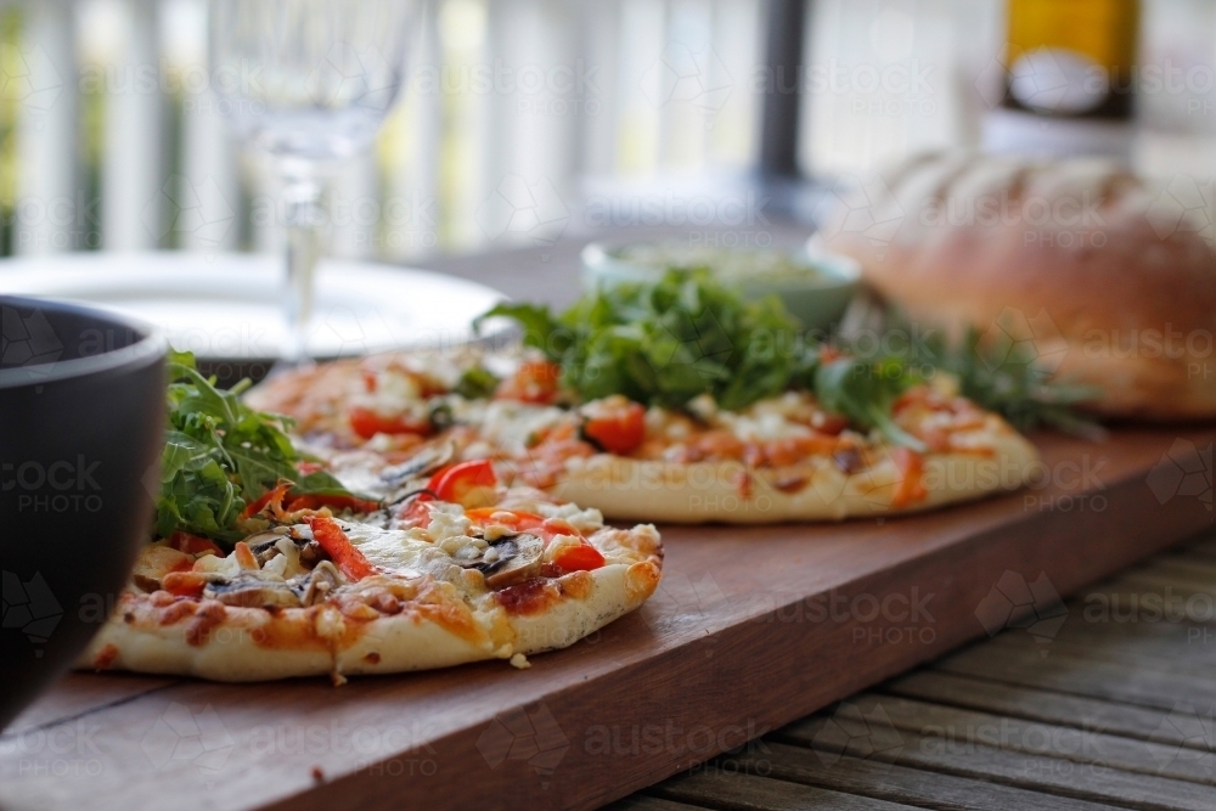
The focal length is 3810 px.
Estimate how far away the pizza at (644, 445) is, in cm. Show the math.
Edge pixels: (252, 405), (1037, 455)
True size: about 26.6 cm
Size in pixels = sqrt((1037 - 252)^2 + (455 - 405)^2) = 787 px
Depth = focal length * true size / size in pixels = 3810 * 26.6 / 787 = 128.8 cm
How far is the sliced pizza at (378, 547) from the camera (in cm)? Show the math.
Edge pixels: (164, 444), (654, 591)
True size: about 15.4 cm
Size in pixels = sqrt((654 - 164)^2 + (591 - 444)^2) = 512 px
Depth = focal length * true size / size in pixels = 3810 * 15.4 / 512 = 114.6 cm
